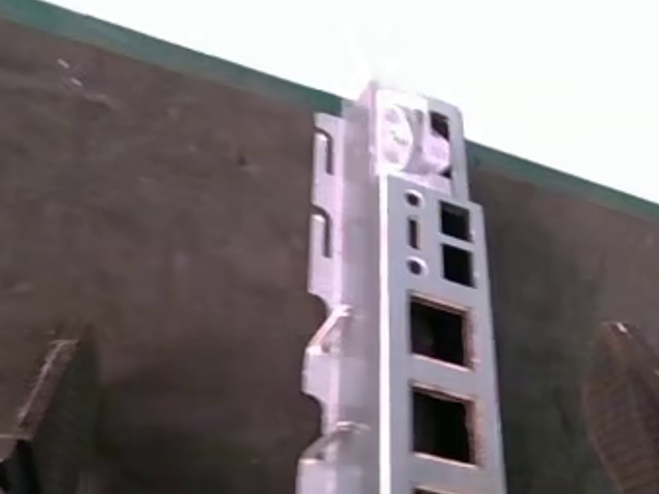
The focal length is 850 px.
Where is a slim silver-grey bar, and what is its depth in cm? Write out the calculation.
Pixel: (405, 377)
Endpoints: (302, 378), (497, 378)
Size in the image = 497 - 302 = 195 px
Real size ~ 4.1 cm
Depth = focal length * real size / size in the image = 850 * 4.1 / 195 = 17.9 cm
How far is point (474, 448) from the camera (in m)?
0.17
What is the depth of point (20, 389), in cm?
15.8
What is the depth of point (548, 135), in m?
0.45
